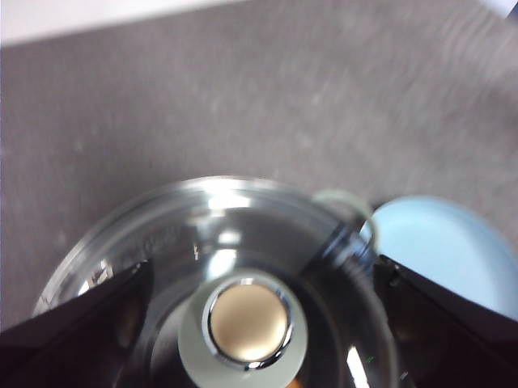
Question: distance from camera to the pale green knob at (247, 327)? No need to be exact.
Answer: 7 inches

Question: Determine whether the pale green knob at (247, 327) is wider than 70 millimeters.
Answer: nope

